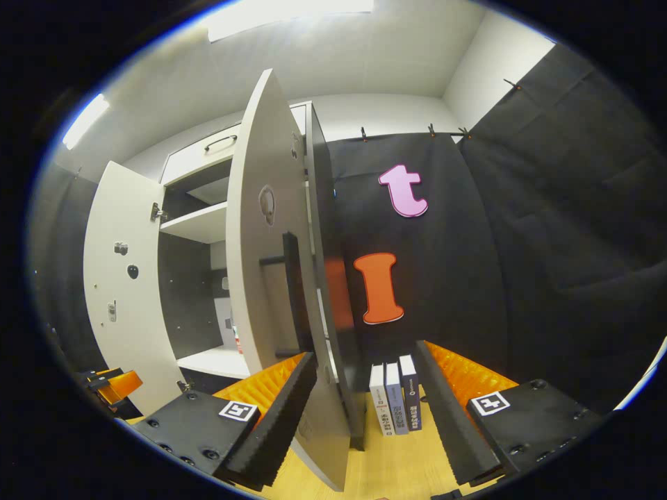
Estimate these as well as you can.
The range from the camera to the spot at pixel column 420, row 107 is 158.6 centimeters.
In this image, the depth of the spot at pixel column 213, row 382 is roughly 56.1 centimeters.
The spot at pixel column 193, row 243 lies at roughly 68.4 centimeters from the camera.
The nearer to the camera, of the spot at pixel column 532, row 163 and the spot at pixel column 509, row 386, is the spot at pixel column 509, row 386.
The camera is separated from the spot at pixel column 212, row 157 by 51.2 centimeters.
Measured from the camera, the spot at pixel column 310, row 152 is 47.0 centimeters away.
